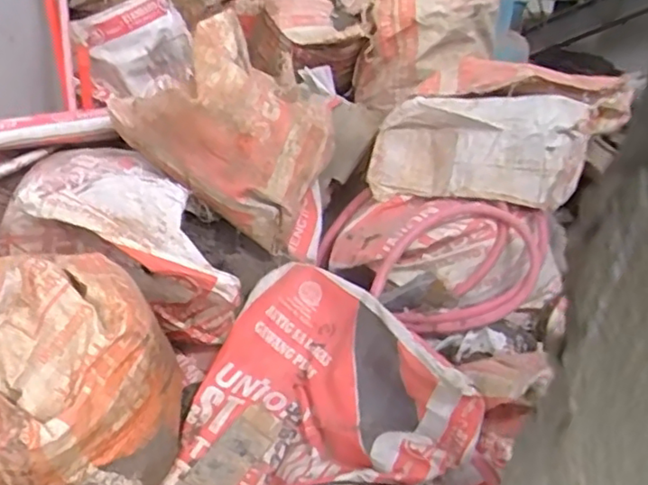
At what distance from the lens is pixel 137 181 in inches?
37.15

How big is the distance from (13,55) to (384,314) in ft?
3.080

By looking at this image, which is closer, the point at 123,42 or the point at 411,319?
the point at 411,319

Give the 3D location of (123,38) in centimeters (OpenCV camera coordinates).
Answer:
(-41.9, -42.7, 131.2)

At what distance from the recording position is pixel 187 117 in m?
0.912

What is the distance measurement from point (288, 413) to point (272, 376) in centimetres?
6.0

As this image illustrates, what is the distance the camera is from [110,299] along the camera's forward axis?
2.113 feet

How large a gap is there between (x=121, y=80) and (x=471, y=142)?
2.569ft

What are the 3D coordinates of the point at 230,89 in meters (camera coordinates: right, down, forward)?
(-0.134, -0.219, 0.900)

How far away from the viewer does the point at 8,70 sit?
126.0 centimetres

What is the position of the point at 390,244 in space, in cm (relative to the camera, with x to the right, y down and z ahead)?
(10.4, 0.4, 98.1)

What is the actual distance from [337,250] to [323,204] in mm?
145

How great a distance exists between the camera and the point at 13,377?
0.594 metres

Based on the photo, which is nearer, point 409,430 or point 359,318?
point 409,430

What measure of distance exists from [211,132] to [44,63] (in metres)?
0.592

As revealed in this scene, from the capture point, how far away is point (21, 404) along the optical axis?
57.3cm

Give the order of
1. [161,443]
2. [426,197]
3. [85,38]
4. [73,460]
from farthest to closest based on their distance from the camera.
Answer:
[85,38] → [426,197] → [161,443] → [73,460]

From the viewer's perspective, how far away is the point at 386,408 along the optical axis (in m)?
0.795

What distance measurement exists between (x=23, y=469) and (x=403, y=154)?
2.422ft

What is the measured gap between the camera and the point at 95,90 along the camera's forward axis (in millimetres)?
1357

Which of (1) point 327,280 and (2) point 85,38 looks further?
(2) point 85,38

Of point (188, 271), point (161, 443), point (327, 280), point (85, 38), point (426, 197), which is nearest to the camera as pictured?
point (161, 443)

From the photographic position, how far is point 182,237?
0.913 m
